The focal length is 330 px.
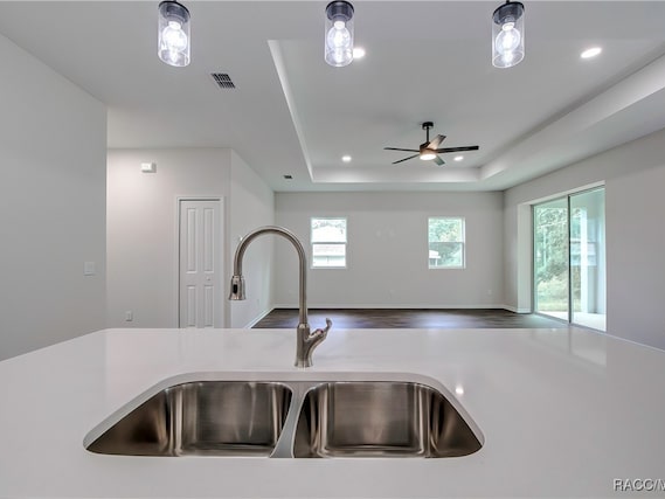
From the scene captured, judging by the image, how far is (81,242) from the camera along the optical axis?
295 centimetres

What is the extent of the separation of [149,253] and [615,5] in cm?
505

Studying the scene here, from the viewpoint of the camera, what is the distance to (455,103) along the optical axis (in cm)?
394

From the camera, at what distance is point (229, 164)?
455 cm

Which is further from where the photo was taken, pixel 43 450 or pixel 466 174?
pixel 466 174

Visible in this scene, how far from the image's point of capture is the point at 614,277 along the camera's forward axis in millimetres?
4553

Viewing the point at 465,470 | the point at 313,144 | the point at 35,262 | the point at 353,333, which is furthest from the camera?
the point at 313,144

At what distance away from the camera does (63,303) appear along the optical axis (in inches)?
108

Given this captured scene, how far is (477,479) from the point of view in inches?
19.3

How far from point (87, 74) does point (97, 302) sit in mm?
2006

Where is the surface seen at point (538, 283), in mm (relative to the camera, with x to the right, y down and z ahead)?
(4112, 675, 6787)

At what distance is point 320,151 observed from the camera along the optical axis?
5688mm

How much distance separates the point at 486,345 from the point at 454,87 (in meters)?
3.16

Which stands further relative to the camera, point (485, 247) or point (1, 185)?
point (485, 247)

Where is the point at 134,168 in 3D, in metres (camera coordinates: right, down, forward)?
(-2.72, -1.11, 4.55)

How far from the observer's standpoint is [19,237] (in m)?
2.35

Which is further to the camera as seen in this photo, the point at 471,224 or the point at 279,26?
the point at 471,224

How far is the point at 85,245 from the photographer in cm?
301

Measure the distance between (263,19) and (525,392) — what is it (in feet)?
7.48

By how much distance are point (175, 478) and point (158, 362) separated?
61 centimetres

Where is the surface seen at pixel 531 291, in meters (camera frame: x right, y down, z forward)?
(4.09, 0.86, 6.98)

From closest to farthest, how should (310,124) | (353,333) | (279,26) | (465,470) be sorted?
1. (465,470)
2. (353,333)
3. (279,26)
4. (310,124)

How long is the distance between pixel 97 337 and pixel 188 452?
0.75 m
